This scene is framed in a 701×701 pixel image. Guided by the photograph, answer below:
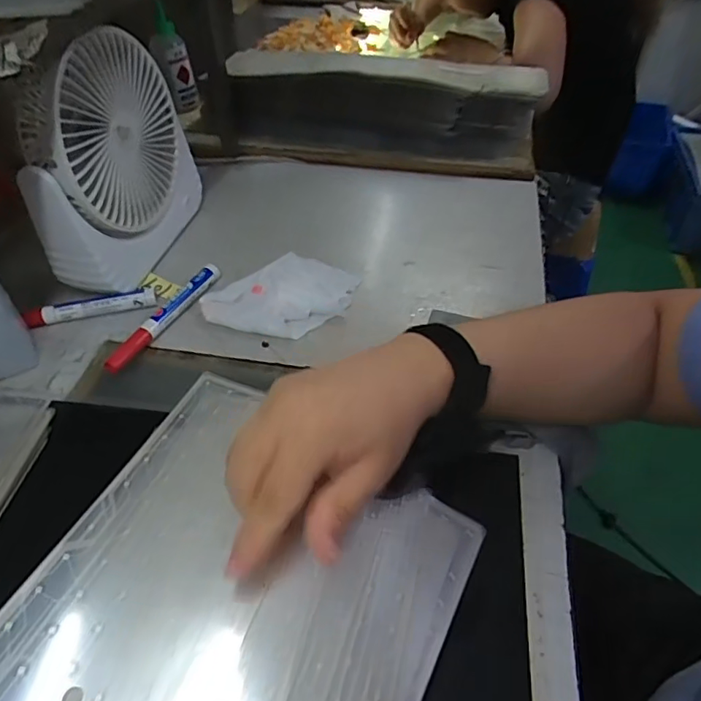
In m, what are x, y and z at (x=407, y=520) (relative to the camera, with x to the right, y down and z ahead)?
(0.036, 0.109, 0.340)

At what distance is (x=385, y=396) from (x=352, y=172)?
462 millimetres

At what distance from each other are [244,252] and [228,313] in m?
0.149

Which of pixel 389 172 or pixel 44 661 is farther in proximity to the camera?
pixel 389 172

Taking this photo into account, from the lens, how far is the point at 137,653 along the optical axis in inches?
10.06

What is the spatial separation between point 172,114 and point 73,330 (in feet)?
0.788

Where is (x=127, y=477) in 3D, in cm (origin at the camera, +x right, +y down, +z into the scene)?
(-13.4, 7.6, 31.8)

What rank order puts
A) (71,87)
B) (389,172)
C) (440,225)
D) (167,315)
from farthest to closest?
(389,172)
(440,225)
(167,315)
(71,87)

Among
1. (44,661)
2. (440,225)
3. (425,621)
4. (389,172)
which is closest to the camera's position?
(44,661)

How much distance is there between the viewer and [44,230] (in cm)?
44.4

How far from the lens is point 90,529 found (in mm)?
293

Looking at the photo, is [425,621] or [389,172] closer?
[425,621]

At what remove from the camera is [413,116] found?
0.692 metres

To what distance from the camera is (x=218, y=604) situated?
271 mm

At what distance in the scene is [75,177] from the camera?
0.420 m

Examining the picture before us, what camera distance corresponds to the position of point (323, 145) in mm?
746

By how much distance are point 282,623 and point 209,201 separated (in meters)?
0.494

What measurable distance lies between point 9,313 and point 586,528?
0.686 m

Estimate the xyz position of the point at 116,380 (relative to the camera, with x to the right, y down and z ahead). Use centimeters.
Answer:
(-19.2, 2.4, 43.6)

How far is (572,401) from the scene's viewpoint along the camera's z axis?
1.221 feet

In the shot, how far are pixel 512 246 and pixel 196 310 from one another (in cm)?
32.6

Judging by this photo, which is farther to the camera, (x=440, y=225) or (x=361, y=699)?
(x=440, y=225)

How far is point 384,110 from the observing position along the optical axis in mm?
698
